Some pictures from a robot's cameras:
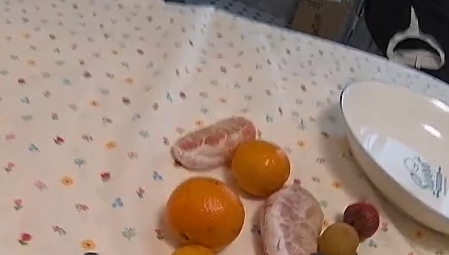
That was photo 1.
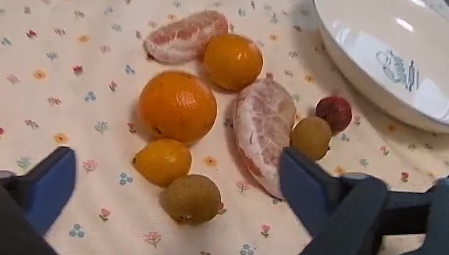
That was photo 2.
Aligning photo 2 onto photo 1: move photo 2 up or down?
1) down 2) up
1) down
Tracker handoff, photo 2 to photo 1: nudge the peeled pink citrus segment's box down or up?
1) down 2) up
1) down
